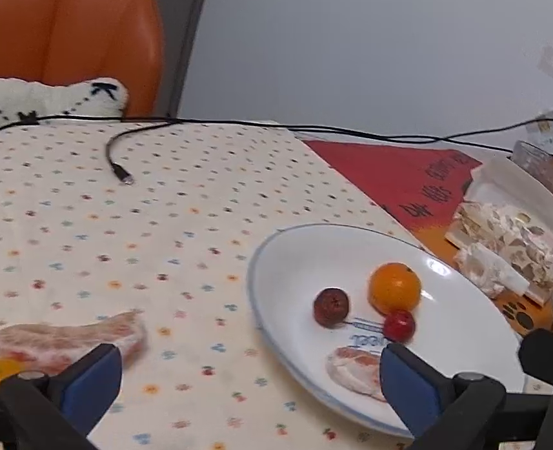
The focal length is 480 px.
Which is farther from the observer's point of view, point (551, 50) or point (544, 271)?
point (551, 50)

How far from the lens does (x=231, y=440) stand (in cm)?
23.2

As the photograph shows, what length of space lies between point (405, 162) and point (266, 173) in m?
0.299

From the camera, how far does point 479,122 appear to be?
3.013 ft

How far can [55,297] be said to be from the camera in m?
0.278

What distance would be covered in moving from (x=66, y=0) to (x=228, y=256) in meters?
0.709

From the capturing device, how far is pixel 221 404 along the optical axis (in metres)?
0.250

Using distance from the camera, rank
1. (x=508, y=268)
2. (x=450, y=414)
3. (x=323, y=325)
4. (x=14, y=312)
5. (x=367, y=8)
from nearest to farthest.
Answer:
(x=450, y=414)
(x=14, y=312)
(x=323, y=325)
(x=508, y=268)
(x=367, y=8)

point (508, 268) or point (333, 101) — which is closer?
point (508, 268)

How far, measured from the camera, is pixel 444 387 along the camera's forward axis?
103 millimetres

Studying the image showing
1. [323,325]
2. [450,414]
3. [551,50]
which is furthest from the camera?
[551,50]

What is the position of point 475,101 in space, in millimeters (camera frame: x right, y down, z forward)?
(416, -258, 921)

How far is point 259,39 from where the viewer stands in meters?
1.461

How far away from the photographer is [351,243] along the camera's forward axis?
38.2 cm

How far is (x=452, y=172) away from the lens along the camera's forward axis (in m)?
0.772

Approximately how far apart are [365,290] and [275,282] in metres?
0.089

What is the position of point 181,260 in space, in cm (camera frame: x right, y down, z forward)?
(-7.0, 2.6, 35.1)

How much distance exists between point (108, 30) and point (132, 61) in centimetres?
8.8

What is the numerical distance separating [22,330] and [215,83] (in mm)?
1566

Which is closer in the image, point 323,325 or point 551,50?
point 323,325

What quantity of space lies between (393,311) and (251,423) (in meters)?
0.142

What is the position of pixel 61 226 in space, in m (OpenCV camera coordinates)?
(-0.164, 0.000, 0.343)

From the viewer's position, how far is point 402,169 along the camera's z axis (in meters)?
0.698
